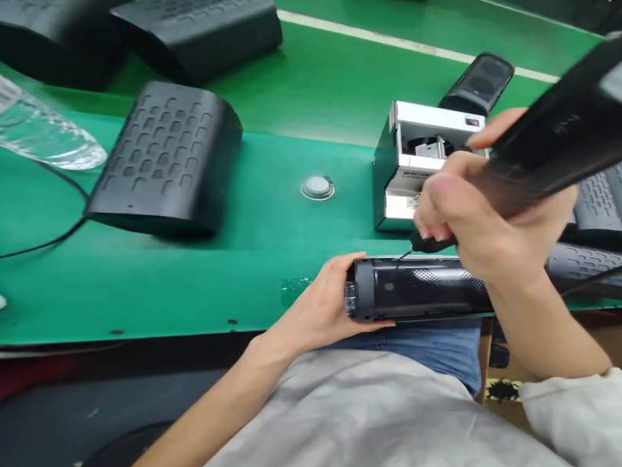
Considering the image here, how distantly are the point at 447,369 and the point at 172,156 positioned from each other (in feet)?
1.962

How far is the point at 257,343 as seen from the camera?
0.992 feet

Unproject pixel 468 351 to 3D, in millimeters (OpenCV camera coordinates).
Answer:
(300, 312, 406)

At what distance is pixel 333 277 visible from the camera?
0.283 meters

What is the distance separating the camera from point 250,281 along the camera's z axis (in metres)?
0.359

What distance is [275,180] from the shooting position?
417 millimetres

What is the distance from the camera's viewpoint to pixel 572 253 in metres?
0.246

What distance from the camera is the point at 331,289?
279 millimetres

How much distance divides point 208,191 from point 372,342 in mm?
430

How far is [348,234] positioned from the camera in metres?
0.371

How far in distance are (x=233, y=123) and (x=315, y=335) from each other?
1.246 feet

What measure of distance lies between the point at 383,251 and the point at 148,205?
0.887 ft

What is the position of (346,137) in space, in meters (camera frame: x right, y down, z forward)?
(0.067, -0.235, 0.460)

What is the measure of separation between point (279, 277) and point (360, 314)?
5.69 inches

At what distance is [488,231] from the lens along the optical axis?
0.099 metres

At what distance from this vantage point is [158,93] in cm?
34.6

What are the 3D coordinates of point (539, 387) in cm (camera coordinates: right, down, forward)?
(23.8, 22.2, 19.5)
